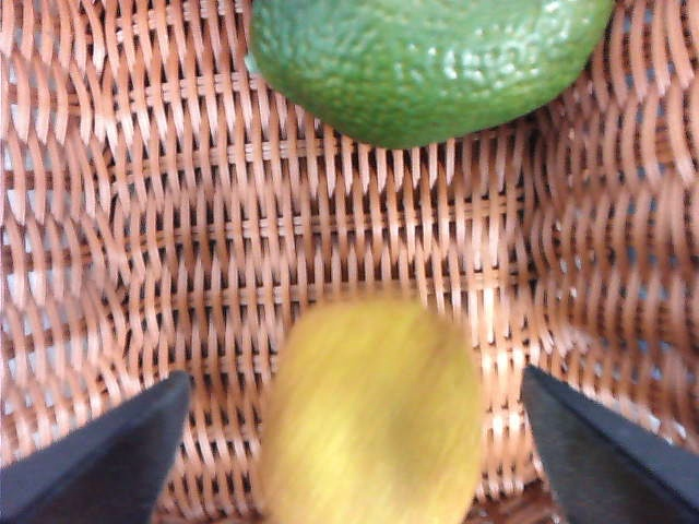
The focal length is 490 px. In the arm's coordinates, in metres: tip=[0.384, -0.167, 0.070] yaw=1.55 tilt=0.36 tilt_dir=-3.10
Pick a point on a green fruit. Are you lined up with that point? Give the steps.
Green fruit: at (426, 66)
Going straight down, the gripper lands at: (361, 381)
Gap right in the image ≈ 0.014 m
Gap up in the image ≈ 0.072 m
Image right, in the arm's axes = (cos(yaw), sin(yaw)) = (cos(1.55), sin(1.55)) = (0.021, 1.000)
Image up, in the arm's axes = (-sin(yaw), cos(yaw)) = (-1.000, 0.021)
Move = gap right * image right + gap up * image up = 0.014 * (0.021, 1.000) + 0.072 * (-1.000, 0.021) = (-0.072, 0.016) m
New position = tip + move = (0.384, -0.167) + (-0.072, 0.016) = (0.312, -0.151) m
Distance to move = sqrt((-0.072)^2 + 0.016^2) = 0.074 m
Lined up (within 0.02 m)? 0.074 >= 0.02, so no
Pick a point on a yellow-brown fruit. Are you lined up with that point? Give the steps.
Yellow-brown fruit: at (371, 419)
Going straight down, the gripper lands at: (361, 381)
Gap right in the image ≈ 0.003 m
Gap up in the image ≈ -0.006 m
Image right, in the arm's axes = (cos(yaw), sin(yaw)) = (cos(1.55), sin(1.55)) = (0.021, 1.000)
Image up, in the arm's axes = (-sin(yaw), cos(yaw)) = (-1.000, 0.021)
Move = gap right * image right + gap up * image up = 0.003 * (0.021, 1.000) + (-0.006) * (-1.000, 0.021) = (0.006, 0.003) m
New position = tip + move = (0.384, -0.167) + (0.006, 0.003) = (0.390, -0.164) m
Distance to move = sqrt(0.006^2 + 0.003^2) = 0.007 m
Lined up (within 0.02 m)? 0.007 < 0.02, so yes
